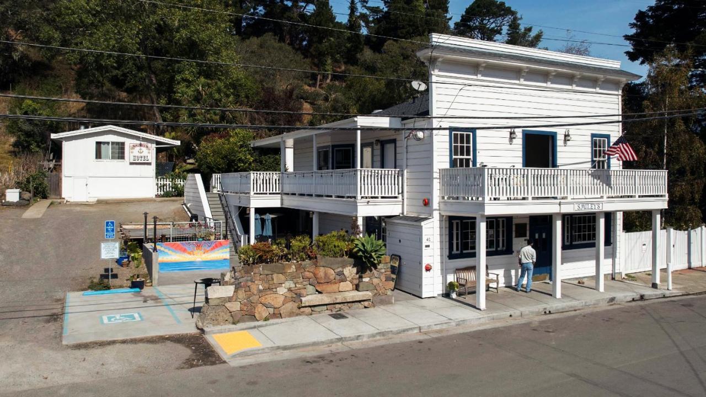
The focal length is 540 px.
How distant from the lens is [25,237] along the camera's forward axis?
21438 millimetres

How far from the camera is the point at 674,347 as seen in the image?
1136 cm

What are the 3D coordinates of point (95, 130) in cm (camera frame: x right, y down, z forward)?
(-1436, -377, 3034)

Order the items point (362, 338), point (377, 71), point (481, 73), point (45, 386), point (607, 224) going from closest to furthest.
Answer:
point (45, 386) → point (362, 338) → point (481, 73) → point (607, 224) → point (377, 71)

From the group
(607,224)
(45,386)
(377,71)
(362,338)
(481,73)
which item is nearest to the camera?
(45,386)

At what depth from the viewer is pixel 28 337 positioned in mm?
11586

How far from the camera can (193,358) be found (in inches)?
414

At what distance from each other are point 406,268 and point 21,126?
34082mm

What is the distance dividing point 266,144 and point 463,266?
13396 millimetres

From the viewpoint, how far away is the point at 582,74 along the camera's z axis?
18.9 metres

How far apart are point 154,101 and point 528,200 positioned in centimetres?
3685

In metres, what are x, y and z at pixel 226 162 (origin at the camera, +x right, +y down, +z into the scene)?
(-7.02, -1.98, 30.28)

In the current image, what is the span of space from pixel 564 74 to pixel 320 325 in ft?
40.4

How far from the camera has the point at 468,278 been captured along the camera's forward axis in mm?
16562

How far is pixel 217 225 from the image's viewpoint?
74.2 ft

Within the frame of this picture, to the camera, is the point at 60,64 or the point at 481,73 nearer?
the point at 481,73

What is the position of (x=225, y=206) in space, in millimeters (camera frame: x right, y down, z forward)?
(-5925, 371, 25234)

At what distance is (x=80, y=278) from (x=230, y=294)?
24.7 feet

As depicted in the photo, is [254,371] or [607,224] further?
[607,224]

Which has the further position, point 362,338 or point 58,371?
point 362,338

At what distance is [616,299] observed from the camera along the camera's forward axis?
1652 centimetres

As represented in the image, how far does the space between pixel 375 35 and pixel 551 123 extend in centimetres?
4962

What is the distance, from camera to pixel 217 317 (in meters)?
12.5
